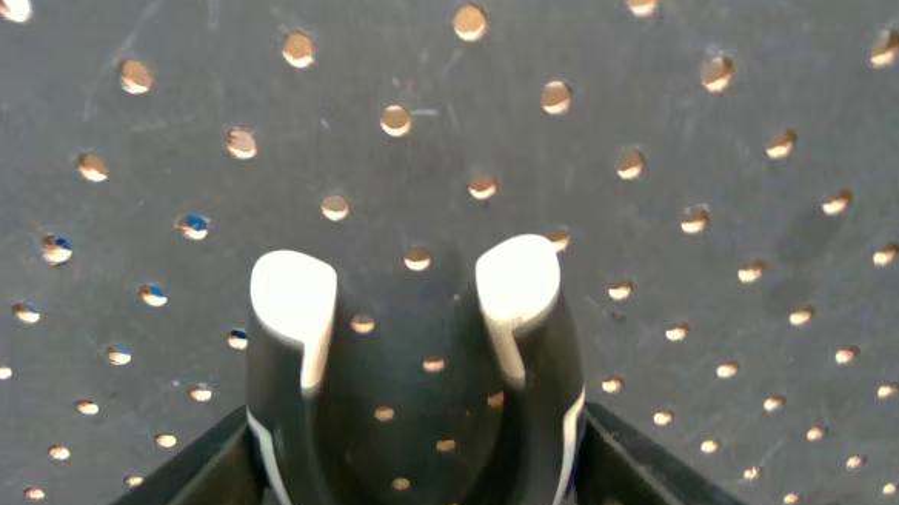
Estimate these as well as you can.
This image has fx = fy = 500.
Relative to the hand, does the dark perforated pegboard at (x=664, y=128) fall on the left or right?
right
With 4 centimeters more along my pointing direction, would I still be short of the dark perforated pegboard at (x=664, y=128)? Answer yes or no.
no
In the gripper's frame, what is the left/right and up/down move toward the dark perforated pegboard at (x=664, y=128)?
4.3 centimeters to the right and 5.6 centimeters up
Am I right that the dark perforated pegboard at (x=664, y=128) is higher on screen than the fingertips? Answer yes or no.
yes
